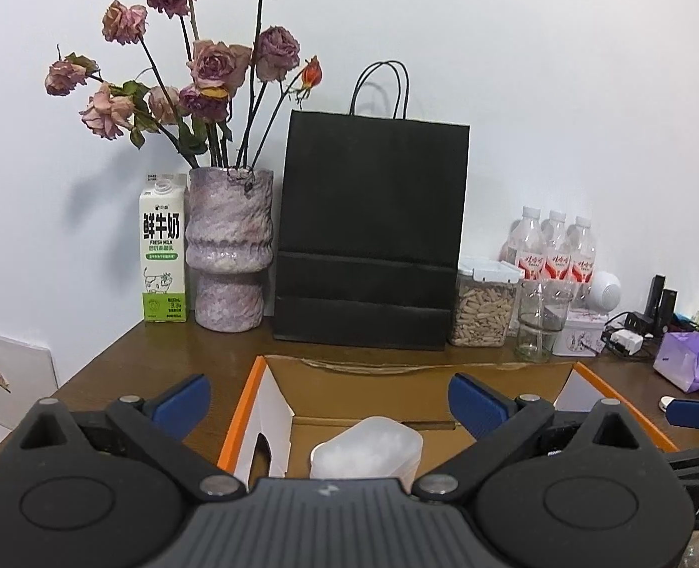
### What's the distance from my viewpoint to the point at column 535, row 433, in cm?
7.8

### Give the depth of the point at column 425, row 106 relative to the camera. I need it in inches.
22.2

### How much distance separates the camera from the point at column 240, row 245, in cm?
49.8

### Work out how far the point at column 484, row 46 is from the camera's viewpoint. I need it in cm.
53.5

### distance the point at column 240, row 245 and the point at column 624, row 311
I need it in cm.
79.6

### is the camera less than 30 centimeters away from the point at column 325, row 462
yes

